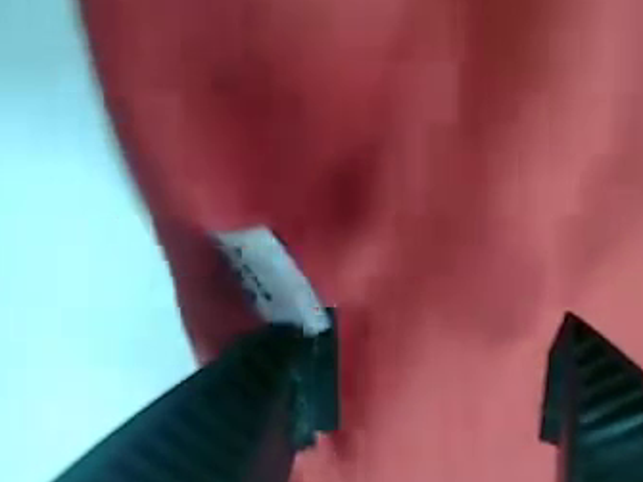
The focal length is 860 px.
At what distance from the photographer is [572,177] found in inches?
5.42

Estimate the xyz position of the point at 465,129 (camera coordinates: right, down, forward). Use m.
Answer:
(0.023, -0.018, 0.135)

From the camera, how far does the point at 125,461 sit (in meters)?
0.099

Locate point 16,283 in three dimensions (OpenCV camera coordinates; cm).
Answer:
(-5.6, 0.8, 16.5)

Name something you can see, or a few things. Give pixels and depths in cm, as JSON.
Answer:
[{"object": "red shirt", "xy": [519, 43], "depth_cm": 12.9}, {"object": "small white tag", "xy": [265, 279], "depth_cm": 13.5}]

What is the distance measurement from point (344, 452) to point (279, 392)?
0.058 meters

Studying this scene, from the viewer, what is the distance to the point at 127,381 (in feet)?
0.566

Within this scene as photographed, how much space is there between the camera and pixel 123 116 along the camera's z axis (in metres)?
0.141

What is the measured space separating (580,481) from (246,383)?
0.146ft

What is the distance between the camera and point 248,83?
0.137 meters

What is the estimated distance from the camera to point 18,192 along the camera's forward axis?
0.512 feet

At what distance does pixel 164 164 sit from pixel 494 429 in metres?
0.078

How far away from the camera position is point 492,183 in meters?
0.138

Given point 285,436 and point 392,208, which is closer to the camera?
point 285,436

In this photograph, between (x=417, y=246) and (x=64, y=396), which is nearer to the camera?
(x=417, y=246)

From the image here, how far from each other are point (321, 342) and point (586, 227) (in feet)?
0.163

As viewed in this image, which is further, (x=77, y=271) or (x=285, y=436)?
(x=77, y=271)

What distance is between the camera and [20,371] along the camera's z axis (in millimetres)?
174
